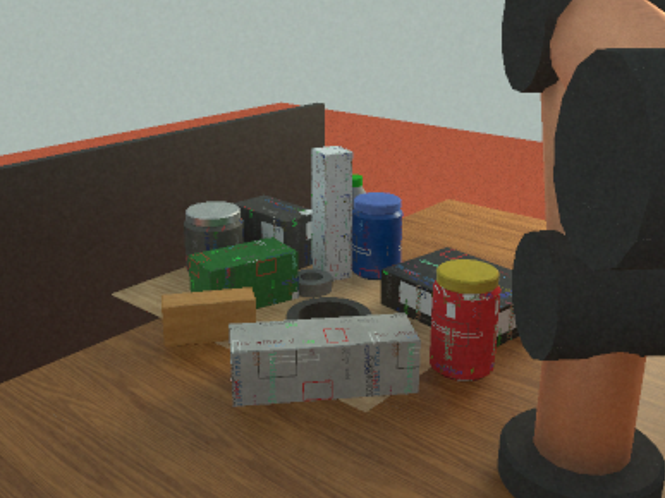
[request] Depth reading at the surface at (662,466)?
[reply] About 64 cm
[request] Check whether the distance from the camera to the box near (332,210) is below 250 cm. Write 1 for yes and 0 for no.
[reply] 1
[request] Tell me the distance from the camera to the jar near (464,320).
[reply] About 79 cm
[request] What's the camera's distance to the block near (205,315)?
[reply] About 89 cm
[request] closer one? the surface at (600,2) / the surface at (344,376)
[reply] The surface at (600,2)
